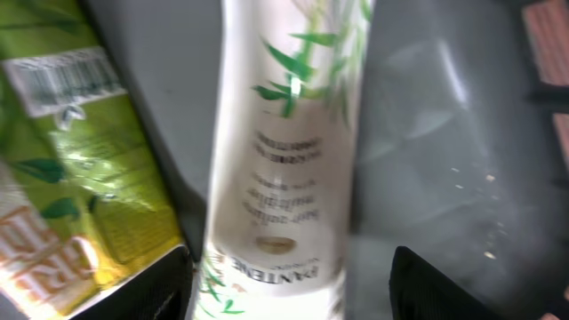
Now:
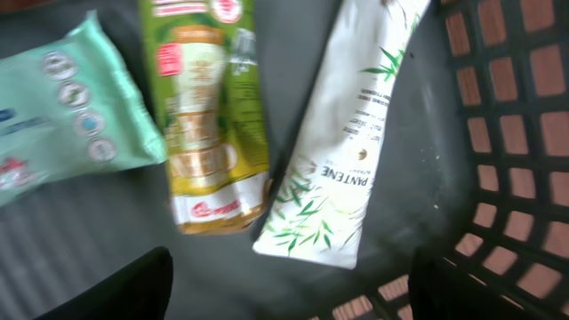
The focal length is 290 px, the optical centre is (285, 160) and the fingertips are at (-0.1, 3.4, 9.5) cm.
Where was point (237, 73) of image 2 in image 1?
[65, 126]
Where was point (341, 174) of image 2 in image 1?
[259, 273]
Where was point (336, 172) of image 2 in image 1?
[251, 270]
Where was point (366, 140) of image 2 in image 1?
[283, 224]
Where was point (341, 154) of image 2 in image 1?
[249, 246]
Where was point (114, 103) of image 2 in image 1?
out of view
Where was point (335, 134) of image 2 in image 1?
[236, 210]
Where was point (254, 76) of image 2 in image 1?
[104, 118]
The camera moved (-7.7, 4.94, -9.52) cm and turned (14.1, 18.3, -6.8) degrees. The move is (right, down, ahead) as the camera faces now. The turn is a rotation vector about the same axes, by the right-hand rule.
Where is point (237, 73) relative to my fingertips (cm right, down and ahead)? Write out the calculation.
Same point in image 1: (65, 126)
Lens distortion: small
Corrected for the turn = (65, 126) rotated by (-14.1, -18.3, 6.8) degrees = (-127, 156)
Disparity in x = -127 - 237 = -364 px
Pixels from centre = -127 - 285 = -412 px
Depth = (focal length * move right - pixels from centre * move ahead) / disparity = (290 * (-7.7) - (-412) * (-9.52)) / (-364) = (-2233 - 3922.24) / (-364) = -6155.24 / (-364) = 16.9 cm
Right of the camera = (x - centre x) * depth / focal length = (237 - 285) * 16.9 / 290 = -2.8 cm
Down from the camera = (y - centre y) * depth / focal length = (73 - 160) * 16.9 / 290 = -5.1 cm
From the fingertips = (right, down, depth) - fingertips = (-2.8, -5.1, 16.9) - (-0.1, 3.4, 9.5) = (-2.7, -8.5, 7.4) cm
Would the fingertips close on that exact spot? no
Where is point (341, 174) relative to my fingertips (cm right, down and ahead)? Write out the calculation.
Same point in image 1: (259, 273)
Lens distortion: small
Corrected for the turn = (259, 273) rotated by (-14.1, -18.3, 6.8) degrees = (125, 373)
Disparity in x = 125 - 341 = -216 px
Pixels from centre = 125 - 285 = -160 px
Depth = (focal length * move right - pixels from centre * move ahead) / disparity = (290 * (-7.7) - (-160) * (-9.52)) / (-216) = (-2233 - 1523.2) / (-216) = -3756.2 / (-216) = 17.4 cm
Right of the camera = (x - centre x) * depth / focal length = (341 - 285) * 17.4 / 290 = 3.4 cm
Down from the camera = (y - centre y) * depth / focal length = (174 - 160) * 17.4 / 290 = 0.8 cm
From the fingertips = (right, down, depth) - fingertips = (3.4, 0.8, 17.4) - (-0.1, 3.4, 9.5) = (3.5, -2.6, 7.9) cm
Would the fingertips close on that exact spot? no
